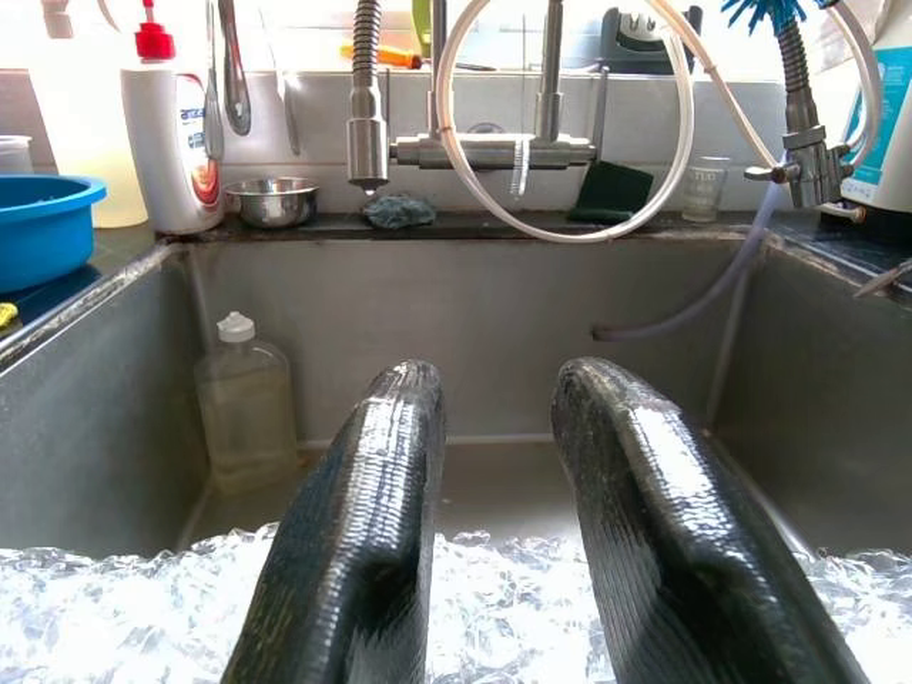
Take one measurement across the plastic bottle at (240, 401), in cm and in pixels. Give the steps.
Real size ≈ 7.7 cm
Edges: (201, 407), (291, 394)
Size in pixels = √((291 − 201)² + (407 − 394)²) = 91 px
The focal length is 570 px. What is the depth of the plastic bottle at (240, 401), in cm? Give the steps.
Distance from the camera = focal length × real size / size in pixels = 570 × 7.7 / 91 = 48.2 cm
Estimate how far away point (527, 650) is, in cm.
11.4
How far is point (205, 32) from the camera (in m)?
0.471
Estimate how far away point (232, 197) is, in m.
0.519
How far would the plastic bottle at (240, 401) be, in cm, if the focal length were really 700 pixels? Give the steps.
Distance from the camera = focal length × real size / size in pixels = 700 × 7.7 / 91 = 59.2 cm
